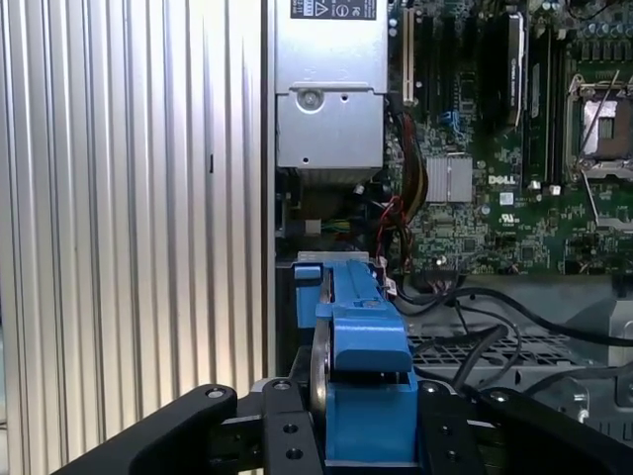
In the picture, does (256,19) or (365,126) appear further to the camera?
(256,19)

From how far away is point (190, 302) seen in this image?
398mm

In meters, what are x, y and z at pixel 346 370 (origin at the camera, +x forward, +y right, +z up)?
(0.106, 0.008, -0.035)

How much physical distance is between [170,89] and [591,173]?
0.422m

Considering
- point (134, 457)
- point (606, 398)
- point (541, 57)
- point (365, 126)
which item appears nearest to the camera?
point (134, 457)

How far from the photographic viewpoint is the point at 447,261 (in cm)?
38.3

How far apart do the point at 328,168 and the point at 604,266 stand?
1.059ft

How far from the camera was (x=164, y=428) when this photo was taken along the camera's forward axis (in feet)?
0.297

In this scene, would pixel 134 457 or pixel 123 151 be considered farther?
pixel 123 151

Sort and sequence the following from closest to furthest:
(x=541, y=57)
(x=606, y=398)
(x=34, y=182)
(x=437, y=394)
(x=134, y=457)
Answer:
(x=134, y=457) → (x=437, y=394) → (x=606, y=398) → (x=541, y=57) → (x=34, y=182)

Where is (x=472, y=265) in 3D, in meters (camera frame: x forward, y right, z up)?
(0.384, 0.154, -0.022)

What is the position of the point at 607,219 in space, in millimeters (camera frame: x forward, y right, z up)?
(351, 264, 21)

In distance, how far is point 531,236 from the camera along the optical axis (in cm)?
38.5

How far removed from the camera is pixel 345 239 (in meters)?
0.328

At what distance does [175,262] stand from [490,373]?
0.305 m

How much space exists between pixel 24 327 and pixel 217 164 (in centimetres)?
25.8

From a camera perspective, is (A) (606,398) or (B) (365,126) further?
(A) (606,398)

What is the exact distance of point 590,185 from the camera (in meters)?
0.382

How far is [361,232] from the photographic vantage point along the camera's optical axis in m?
0.332

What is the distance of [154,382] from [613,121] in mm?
525

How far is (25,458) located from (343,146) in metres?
0.456

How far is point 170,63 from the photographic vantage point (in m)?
0.389

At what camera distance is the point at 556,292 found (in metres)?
0.399
